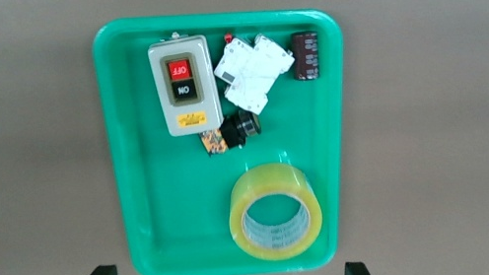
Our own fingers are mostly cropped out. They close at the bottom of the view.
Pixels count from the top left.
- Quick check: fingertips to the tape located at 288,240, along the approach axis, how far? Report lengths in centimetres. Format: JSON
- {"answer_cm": 30.7}
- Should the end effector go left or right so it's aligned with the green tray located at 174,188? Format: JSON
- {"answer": "left"}
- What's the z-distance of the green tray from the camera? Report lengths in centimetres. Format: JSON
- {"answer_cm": 48.4}
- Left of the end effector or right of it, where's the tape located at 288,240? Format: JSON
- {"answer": "right"}
